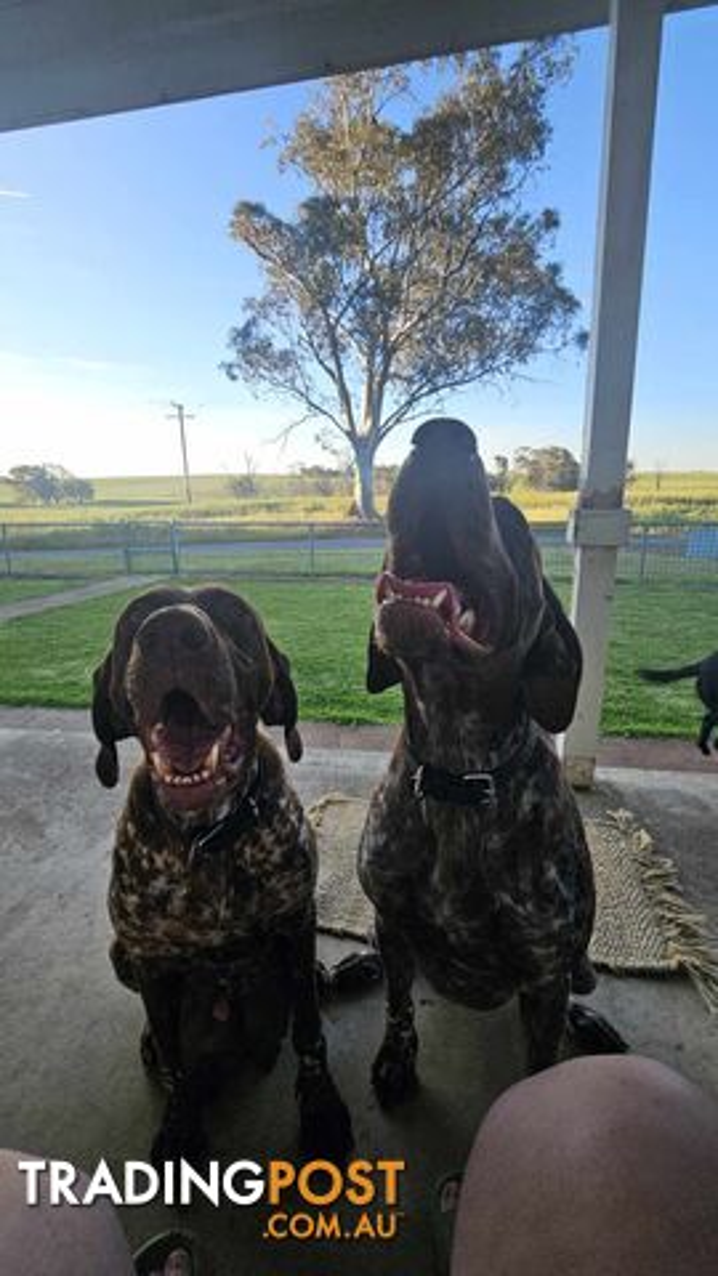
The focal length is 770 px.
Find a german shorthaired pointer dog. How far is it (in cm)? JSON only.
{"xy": [477, 769], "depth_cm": 76.6}
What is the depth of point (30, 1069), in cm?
96.8
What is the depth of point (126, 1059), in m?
0.984
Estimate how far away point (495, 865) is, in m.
0.777
